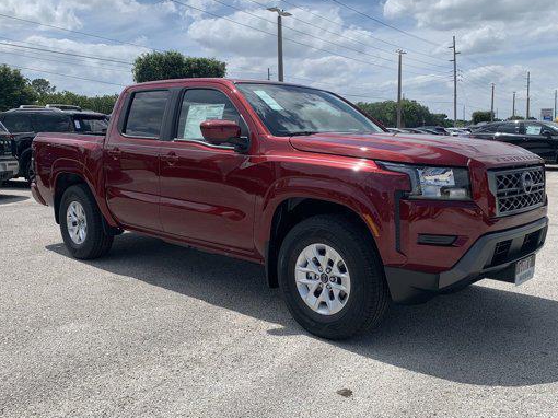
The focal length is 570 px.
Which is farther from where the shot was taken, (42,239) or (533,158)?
(42,239)

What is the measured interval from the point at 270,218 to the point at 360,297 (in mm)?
913

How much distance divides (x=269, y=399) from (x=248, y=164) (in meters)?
1.81

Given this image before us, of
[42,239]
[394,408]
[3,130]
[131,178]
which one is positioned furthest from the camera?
[3,130]

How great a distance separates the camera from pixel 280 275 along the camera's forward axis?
4032mm

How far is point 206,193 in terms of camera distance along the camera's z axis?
180 inches

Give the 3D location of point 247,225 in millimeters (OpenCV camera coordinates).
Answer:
(-235, 128, 4283)

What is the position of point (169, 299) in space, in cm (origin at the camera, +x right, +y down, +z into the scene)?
(-93, 76, 483)

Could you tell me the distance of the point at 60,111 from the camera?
1323cm

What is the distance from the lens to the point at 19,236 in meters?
7.58

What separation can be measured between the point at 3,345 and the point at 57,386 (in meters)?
0.86

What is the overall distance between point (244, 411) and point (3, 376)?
1487mm

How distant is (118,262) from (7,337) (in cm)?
221

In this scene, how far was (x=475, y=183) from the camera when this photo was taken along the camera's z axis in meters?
3.39

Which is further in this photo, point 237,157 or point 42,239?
point 42,239

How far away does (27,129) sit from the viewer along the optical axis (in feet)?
44.7

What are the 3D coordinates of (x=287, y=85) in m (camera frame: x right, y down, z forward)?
(0.07, -1.10, 5.05)

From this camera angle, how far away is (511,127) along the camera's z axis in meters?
17.6

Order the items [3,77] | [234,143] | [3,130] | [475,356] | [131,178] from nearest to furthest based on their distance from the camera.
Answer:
[475,356]
[234,143]
[131,178]
[3,130]
[3,77]

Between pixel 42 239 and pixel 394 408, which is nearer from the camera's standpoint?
pixel 394 408

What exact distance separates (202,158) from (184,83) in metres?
0.88

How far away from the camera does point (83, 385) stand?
3225 mm

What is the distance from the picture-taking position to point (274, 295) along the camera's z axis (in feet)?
16.1
